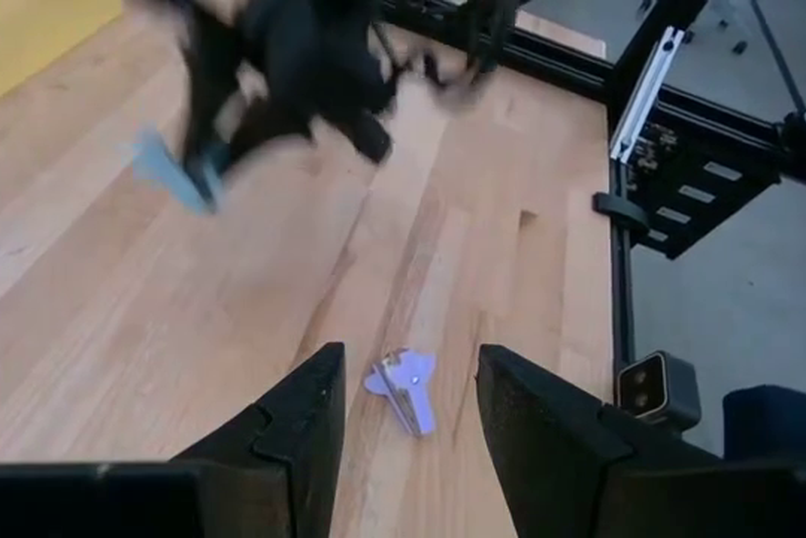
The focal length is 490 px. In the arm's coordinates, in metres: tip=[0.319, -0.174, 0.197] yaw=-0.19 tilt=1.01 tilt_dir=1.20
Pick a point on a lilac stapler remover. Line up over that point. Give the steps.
Lilac stapler remover: pixel (397, 380)
Going straight down, the gripper lands at: (284, 518)
Offset right in the image ≈ 0.055 m
Offset up in the image ≈ 0.072 m
Image right, in the arm's axes = (cos(yaw), sin(yaw)) = (cos(-0.19), sin(-0.19)) = (0.982, -0.189)
Image up, in the arm's axes = (-sin(yaw), cos(yaw)) = (0.189, 0.982)
Move = offset right × image right + offset up × image up = 0.055 × (0.982, -0.189) + 0.072 × (0.189, 0.982) = (0.068, 0.060) m
New position = tip + move = (0.319, -0.174) + (0.068, 0.060) = (0.387, -0.114) m
Distance to move = √(0.068² + 0.060²) = 0.091 m
Lined up already (within 0.02 m)? 0.091 ≥ 0.02, so no
